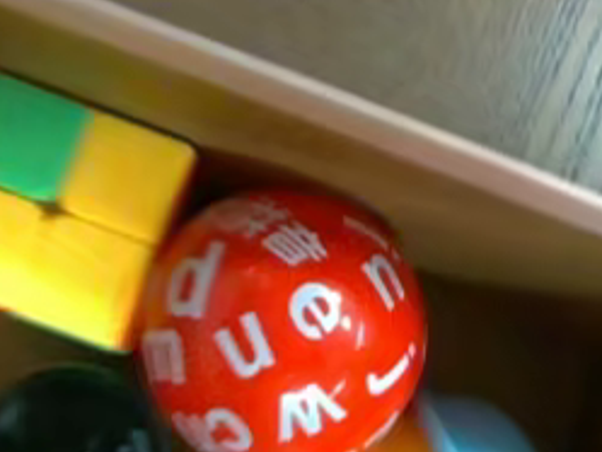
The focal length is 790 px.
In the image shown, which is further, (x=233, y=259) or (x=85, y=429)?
(x=85, y=429)

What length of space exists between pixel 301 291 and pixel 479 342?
9.2 centimetres

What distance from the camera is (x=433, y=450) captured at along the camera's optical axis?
181mm

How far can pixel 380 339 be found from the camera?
6.44 inches

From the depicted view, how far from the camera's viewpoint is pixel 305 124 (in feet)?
0.479

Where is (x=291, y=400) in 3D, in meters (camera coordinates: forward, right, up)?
(0.158, -0.002, -0.036)

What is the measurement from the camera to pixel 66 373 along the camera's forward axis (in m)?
0.194

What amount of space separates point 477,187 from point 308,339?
0.044m

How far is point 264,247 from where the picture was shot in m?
0.162

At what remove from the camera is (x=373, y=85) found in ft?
0.799

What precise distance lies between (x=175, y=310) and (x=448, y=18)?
139mm

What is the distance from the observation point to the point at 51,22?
14.4 cm

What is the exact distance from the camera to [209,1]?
0.796 feet

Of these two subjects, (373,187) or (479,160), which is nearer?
(479,160)

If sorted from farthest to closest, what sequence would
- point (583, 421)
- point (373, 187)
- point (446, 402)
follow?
point (583, 421)
point (446, 402)
point (373, 187)

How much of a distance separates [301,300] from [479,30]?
13.1cm

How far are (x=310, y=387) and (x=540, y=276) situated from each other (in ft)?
0.208

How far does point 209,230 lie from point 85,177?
3.2 cm

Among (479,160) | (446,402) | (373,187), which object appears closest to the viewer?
(479,160)

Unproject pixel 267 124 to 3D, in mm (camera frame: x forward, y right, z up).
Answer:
(153, -7, 19)

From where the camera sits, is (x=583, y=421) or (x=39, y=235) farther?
(x=583, y=421)

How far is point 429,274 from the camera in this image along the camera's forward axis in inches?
8.99

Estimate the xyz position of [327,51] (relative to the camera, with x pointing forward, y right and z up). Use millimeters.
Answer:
(244, 8, 52)
